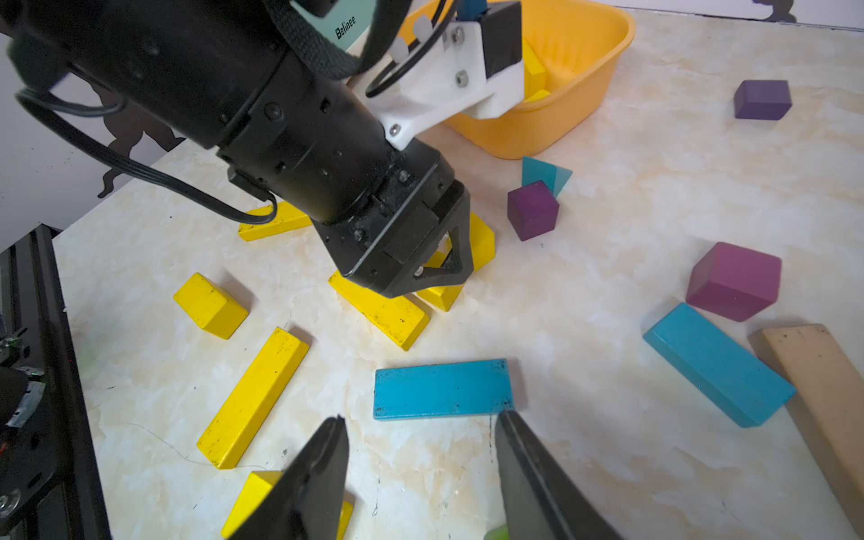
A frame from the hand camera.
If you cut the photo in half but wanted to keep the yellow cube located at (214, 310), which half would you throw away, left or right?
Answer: right
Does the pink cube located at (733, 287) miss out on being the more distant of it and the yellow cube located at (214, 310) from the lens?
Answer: yes
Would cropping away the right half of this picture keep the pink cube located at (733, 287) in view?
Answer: no
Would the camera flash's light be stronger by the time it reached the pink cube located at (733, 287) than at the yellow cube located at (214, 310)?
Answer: yes
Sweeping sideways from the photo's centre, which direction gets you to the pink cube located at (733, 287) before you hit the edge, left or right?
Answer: right
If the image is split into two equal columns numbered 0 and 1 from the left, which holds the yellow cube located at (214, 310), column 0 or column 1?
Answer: column 0
